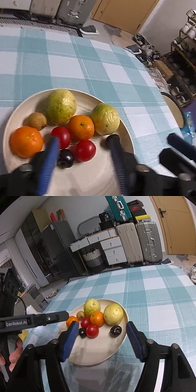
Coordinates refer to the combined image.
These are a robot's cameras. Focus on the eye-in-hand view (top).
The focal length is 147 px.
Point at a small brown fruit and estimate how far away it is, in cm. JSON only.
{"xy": [37, 120], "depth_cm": 20.9}
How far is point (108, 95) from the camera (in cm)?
34.9
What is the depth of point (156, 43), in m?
2.169
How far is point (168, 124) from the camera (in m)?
0.393
